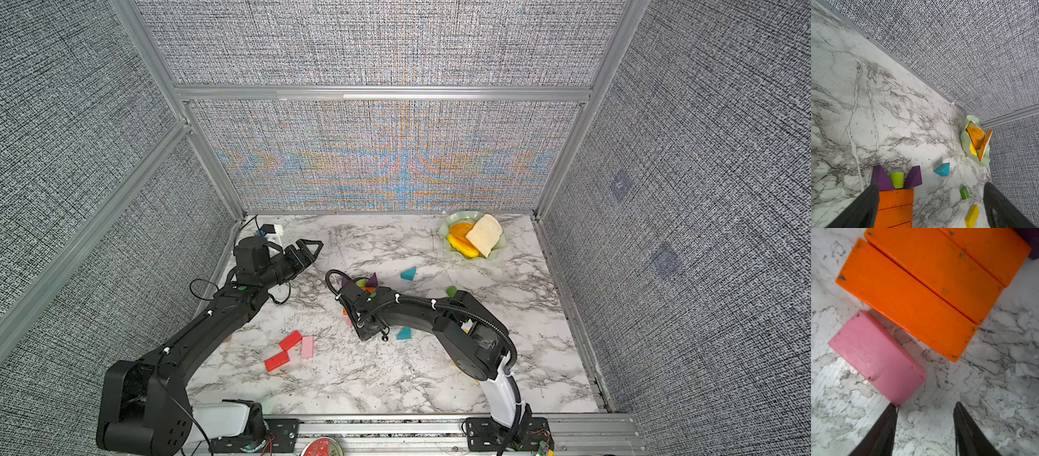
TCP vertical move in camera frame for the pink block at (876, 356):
Up
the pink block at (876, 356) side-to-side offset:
32 mm left
